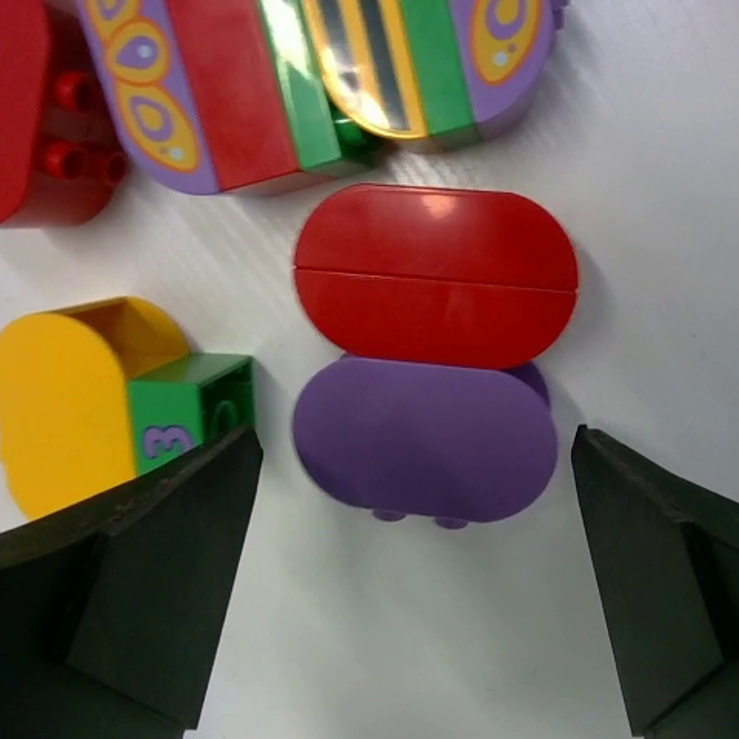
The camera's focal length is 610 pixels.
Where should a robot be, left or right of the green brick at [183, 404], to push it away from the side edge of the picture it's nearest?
Left.
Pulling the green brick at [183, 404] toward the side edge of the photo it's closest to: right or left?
Left.
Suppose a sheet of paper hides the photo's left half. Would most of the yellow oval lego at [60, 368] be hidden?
Yes.
